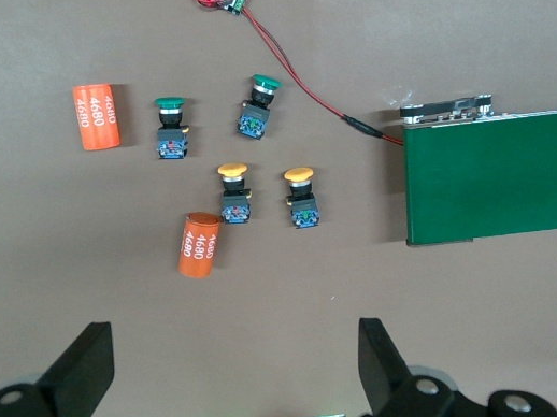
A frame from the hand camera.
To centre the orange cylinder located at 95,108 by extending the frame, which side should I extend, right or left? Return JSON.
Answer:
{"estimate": "left"}
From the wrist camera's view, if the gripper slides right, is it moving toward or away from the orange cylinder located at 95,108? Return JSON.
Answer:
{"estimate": "away from"}
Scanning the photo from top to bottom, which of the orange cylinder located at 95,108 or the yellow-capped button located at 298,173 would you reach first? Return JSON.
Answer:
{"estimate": "the orange cylinder"}
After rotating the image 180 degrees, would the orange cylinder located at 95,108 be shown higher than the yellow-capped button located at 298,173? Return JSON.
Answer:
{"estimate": "no"}
